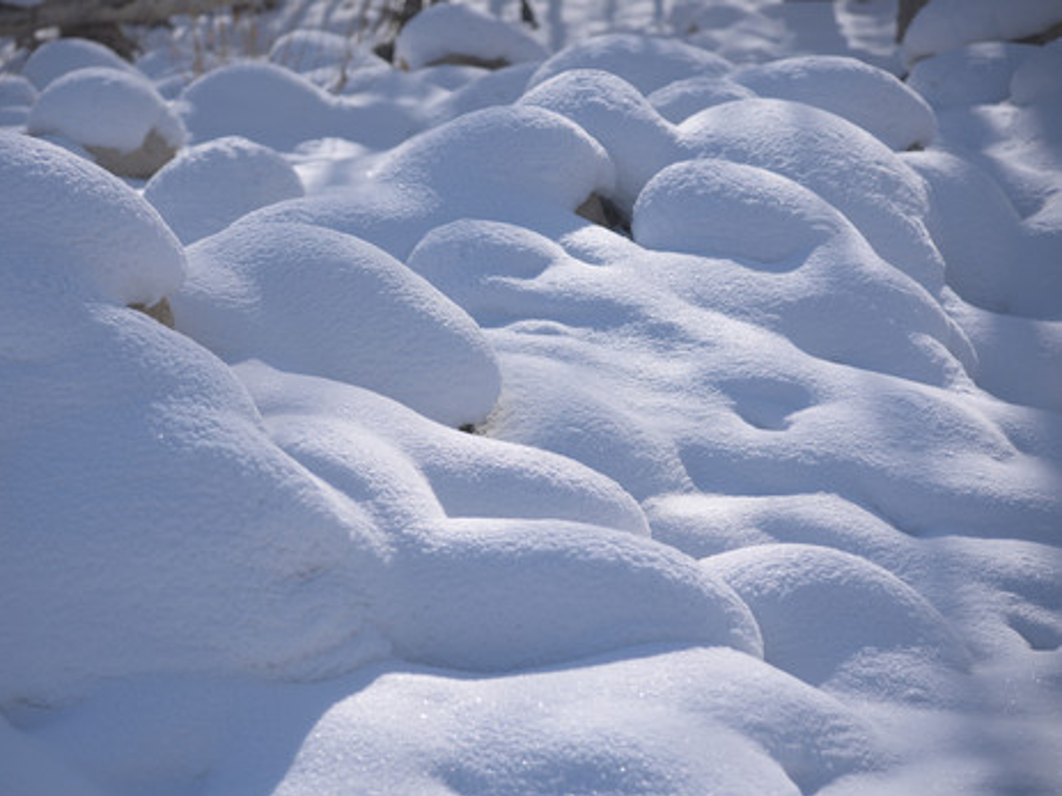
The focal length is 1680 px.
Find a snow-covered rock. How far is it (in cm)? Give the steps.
Position in the image: (336, 317)
Endpoints: (191, 262), (498, 379)
Size in pixels = √((498 − 191)² + (379 − 262)²) = 329 px
Real size ≈ 48.0 cm
Distance = focal length × real size / size in pixels = 1680 × 48.0 / 329 = 245.1 cm
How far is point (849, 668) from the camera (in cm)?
211.6
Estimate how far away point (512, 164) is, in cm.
312.3
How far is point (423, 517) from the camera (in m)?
2.074
